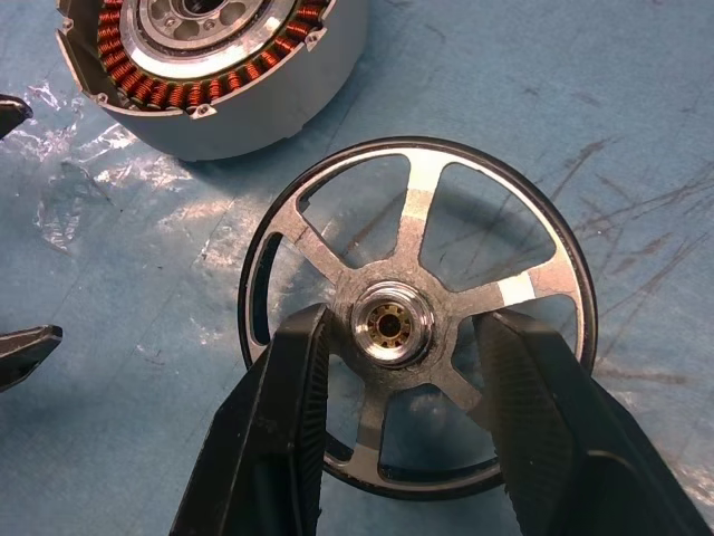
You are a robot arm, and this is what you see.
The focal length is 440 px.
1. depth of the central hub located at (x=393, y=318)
It's 9cm away.
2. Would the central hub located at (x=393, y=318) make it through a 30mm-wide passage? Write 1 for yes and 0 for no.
1
